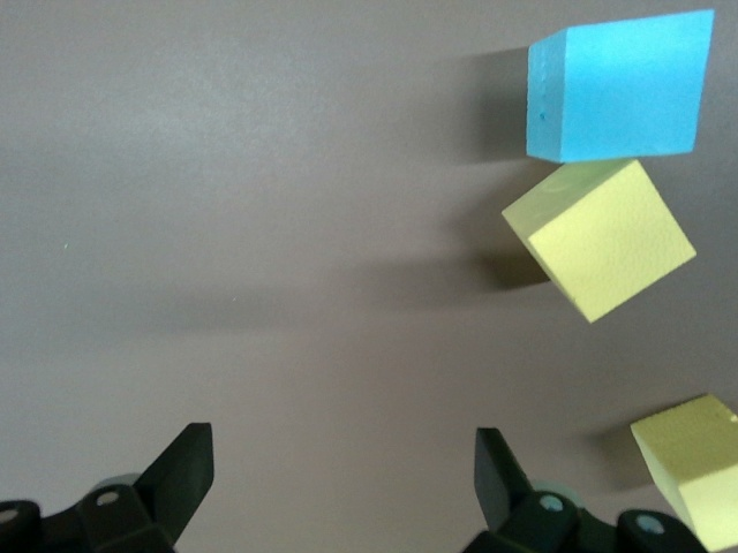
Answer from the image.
Prompt: If I push the yellow block at (595, 224) from its right side, will it move away from the centre or toward the centre of the photo?
Response: Toward the centre

Prompt: If y increases upward from the bottom of the image, is the y of the yellow block at (595, 224) minus the y of the blue block at (614, 86) positive or negative?
Response: Negative

Prompt: If the photo is rotated 90 degrees clockwise, which ends up farther right: the yellow block at (595, 224) or the blue block at (614, 86)?
Response: The blue block

Prompt: Which thirds line could the blue block at (614, 86) reach without crossing the centre of the frame: left or right?
Response: Right

Prompt: Seen from the wrist camera, if the arm fetches the blue block at (614, 86) and brings it back to the gripper's starting point, is the trip out a move to the left?
Response: No

Prompt: When laying out callouts, which side of the yellow block at (595, 224), left or right, is farther from the gripper?
Response: Right

